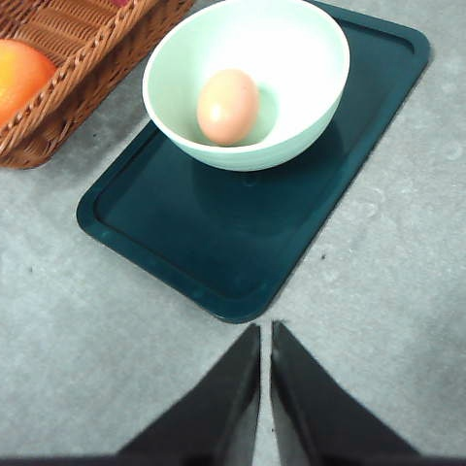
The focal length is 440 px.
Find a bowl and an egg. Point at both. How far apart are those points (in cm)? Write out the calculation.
Bowl: at (285, 43), depth ≈ 31.7 cm
Egg: at (229, 96), depth ≈ 29.2 cm
Offset across the image ≈ 6.0 cm
Depth offset = 31.7 - 29.2 = 2.5 cm
Total distance = sqrt(offset across the image^2 + depth offset^2) = sqrt(6.0^2 + 2.5^2) = 6.5 cm
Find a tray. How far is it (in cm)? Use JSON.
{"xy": [222, 235], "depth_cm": 29.5}
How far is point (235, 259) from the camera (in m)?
0.286
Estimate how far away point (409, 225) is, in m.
0.283
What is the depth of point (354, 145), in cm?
31.2
